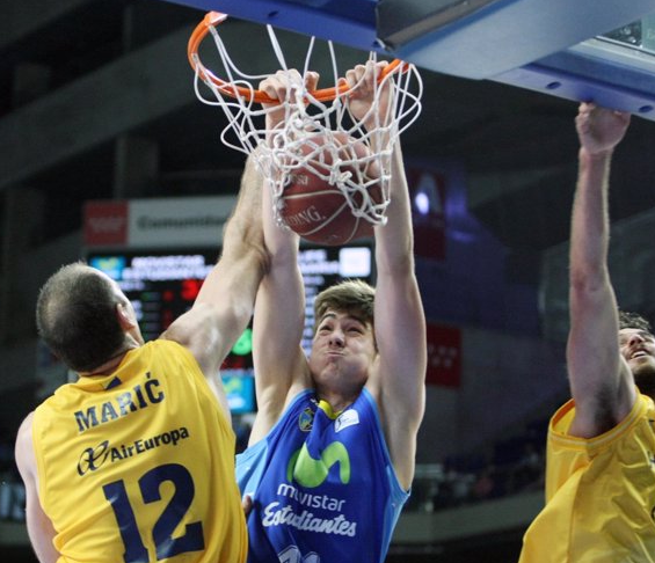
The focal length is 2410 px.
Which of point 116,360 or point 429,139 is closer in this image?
point 116,360

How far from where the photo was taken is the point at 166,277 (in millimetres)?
20983

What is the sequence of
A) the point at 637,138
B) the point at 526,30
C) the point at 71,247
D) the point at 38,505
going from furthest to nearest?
the point at 71,247 → the point at 637,138 → the point at 38,505 → the point at 526,30

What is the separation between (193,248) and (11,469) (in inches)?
432

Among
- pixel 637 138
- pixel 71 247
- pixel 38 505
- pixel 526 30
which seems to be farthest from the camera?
pixel 71 247

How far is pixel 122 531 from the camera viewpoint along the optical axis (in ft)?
18.8

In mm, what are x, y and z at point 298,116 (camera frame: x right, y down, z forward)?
(-86, -489, 7118)

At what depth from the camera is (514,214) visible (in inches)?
1281

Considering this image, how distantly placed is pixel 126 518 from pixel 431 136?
25.3 meters

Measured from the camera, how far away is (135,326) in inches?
246

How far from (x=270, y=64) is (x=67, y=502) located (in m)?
19.0

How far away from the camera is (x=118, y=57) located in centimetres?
3435

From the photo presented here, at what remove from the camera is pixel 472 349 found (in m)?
32.2

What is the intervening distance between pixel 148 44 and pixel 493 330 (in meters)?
5.98

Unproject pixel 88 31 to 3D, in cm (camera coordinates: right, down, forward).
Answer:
(-352, -369, 3550)

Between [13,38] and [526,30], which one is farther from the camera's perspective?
[13,38]

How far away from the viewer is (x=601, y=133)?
21.5 ft

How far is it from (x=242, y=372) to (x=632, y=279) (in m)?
9.68

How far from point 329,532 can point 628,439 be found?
35.1 inches

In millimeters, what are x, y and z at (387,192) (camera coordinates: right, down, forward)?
(174, -256, 6942)

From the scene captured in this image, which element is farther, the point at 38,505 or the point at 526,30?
the point at 38,505

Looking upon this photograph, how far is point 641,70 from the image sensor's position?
6.12 meters

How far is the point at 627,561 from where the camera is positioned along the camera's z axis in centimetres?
662
